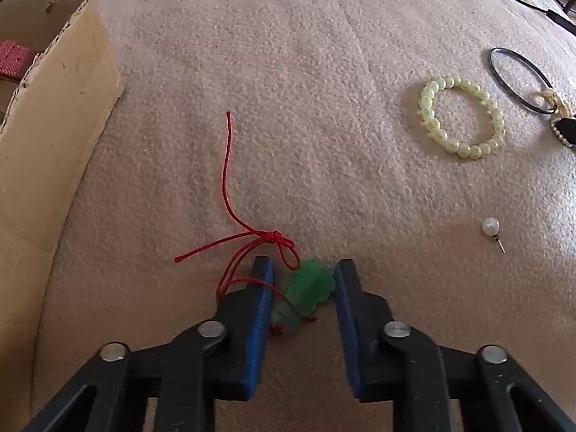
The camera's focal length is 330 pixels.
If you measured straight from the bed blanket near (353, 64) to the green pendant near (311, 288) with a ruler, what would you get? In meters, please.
My estimate is 0.127 m.

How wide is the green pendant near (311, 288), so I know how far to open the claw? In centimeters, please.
1.3 cm

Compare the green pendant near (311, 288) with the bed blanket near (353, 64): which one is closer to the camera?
The green pendant.

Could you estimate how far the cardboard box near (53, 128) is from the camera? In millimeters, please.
94 mm, roughly.

